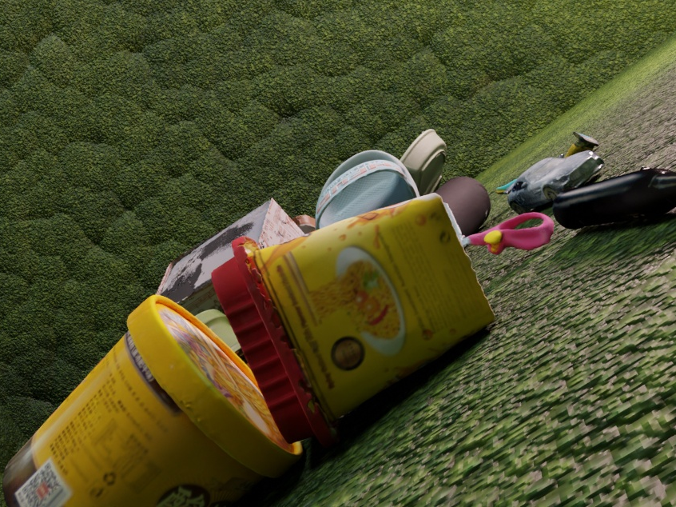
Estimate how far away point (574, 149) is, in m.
0.84
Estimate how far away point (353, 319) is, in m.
0.35
